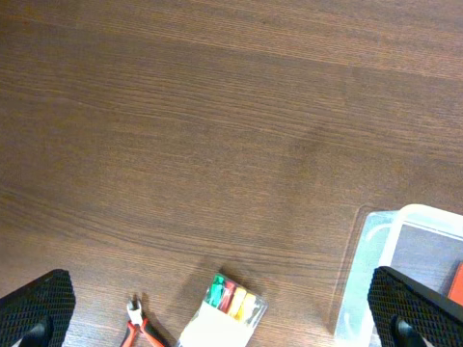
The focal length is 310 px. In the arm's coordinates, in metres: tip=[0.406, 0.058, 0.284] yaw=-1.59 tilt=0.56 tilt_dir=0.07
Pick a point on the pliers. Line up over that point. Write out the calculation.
Pliers: pixel (138, 324)
Spot straight below the gripper: (235, 226)
Offset right in the image ≈ -0.116 m
Offset up in the image ≈ -0.118 m
Image right, in the arm's axes = (cos(yaw), sin(yaw)) = (cos(-1.59), sin(-1.59)) = (-0.019, -1.000)
Image up, in the arm's axes = (-sin(yaw), cos(yaw)) = (1.000, -0.019)
Move = offset right · image right + offset up · image up = -0.116 · (-0.019, -1.000) + (-0.118) · (1.000, -0.019) = (-0.116, 0.118) m
Goal = tip + move = (0.406, 0.058) + (-0.116, 0.118) = (0.290, 0.176) m
Distance to move = √((-0.116)² + 0.118²) = 0.165 m
Lined up to begin with (within 0.02 m)? 0.165 ≥ 0.02, so no
